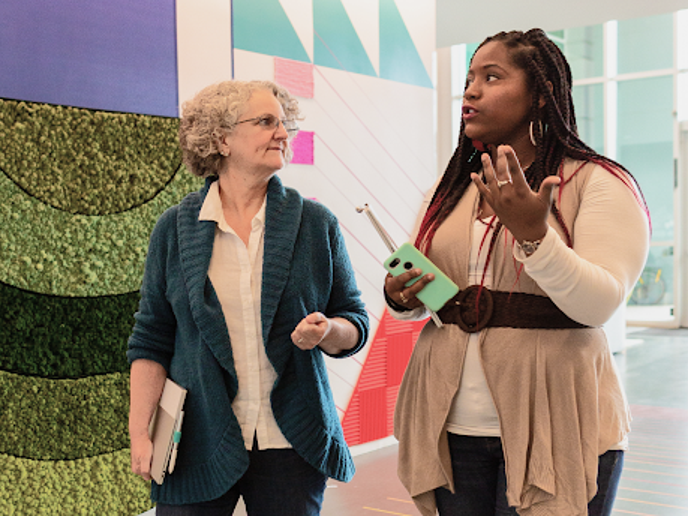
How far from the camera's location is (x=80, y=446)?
283 cm

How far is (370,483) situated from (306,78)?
208 cm

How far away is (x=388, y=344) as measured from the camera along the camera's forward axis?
4.55 m

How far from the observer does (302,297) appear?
1.75m

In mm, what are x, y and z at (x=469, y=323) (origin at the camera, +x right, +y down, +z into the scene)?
(235, 122, 1481)

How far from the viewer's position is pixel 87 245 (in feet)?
9.39

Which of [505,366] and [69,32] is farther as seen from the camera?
[69,32]

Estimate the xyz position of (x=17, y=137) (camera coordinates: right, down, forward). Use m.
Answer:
(-1.12, -0.42, 2.63)

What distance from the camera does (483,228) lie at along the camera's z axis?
1519 millimetres

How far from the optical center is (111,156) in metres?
2.93

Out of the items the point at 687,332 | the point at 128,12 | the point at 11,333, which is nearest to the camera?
the point at 11,333

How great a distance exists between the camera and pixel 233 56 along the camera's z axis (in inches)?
142

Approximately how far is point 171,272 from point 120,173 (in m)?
1.36

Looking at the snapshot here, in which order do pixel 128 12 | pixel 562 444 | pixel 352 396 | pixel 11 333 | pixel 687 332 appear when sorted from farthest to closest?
pixel 687 332 > pixel 352 396 > pixel 128 12 > pixel 11 333 > pixel 562 444

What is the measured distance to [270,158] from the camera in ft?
5.95

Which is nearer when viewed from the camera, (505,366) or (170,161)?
(505,366)

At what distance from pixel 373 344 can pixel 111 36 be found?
88.5 inches

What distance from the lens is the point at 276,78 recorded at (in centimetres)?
384

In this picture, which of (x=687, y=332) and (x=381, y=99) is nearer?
(x=381, y=99)

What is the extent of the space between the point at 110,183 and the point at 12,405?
88cm

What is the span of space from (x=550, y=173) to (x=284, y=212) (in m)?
0.62

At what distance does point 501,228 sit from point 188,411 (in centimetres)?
79

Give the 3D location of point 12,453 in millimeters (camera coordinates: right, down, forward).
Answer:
(-1138, 673, 2629)
